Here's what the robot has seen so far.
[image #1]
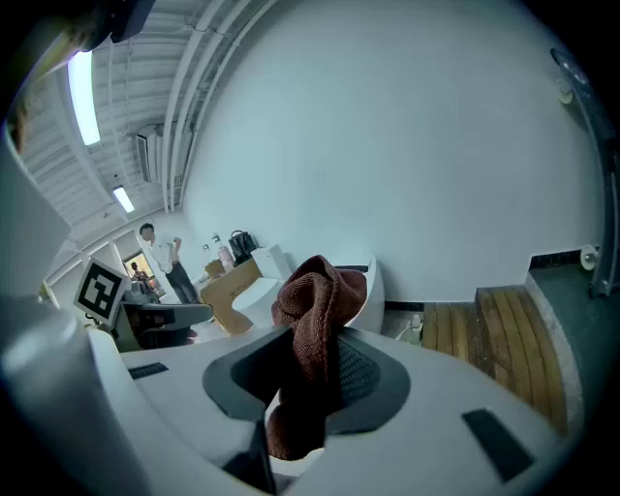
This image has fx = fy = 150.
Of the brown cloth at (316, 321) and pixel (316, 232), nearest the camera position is the brown cloth at (316, 321).
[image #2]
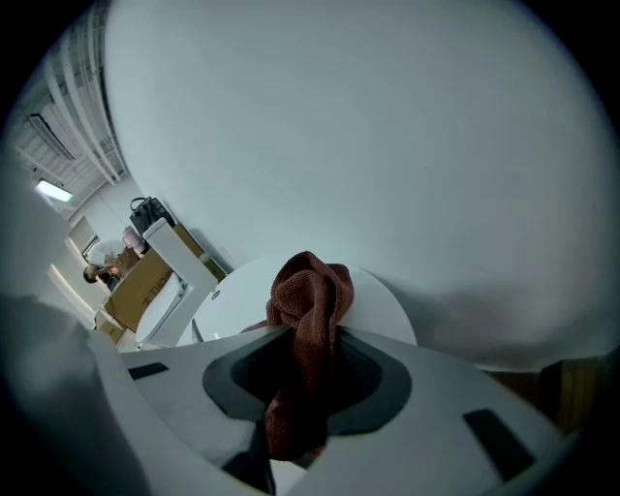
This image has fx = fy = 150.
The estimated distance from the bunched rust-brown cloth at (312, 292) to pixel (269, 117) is 172 millimetres.
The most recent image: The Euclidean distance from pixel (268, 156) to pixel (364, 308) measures 202 millimetres.
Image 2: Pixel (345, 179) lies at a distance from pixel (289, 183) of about 71 millimetres.
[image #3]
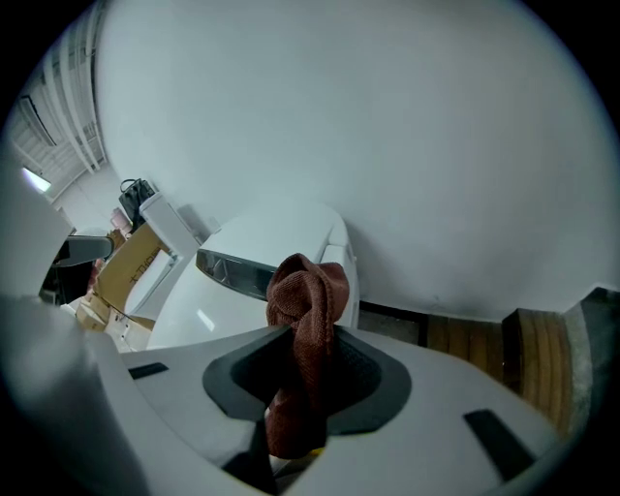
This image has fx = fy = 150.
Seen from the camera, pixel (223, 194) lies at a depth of 448 millimetres.
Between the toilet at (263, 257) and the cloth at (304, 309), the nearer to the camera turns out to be the cloth.
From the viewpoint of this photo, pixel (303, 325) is 96 millimetres away.
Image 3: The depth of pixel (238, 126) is 250 millimetres.
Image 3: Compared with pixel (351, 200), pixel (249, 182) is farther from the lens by 81 millimetres.
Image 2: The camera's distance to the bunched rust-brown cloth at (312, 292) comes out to 108 millimetres.
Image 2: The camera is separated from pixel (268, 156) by 150 millimetres.
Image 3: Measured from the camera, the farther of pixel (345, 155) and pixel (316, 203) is pixel (316, 203).
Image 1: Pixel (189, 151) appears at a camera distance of 1583 millimetres.
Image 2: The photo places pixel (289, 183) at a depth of 164 millimetres.
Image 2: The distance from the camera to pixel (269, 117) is 115 millimetres.
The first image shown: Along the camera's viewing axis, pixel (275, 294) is 1210 millimetres out.
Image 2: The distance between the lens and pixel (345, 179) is 127 millimetres.
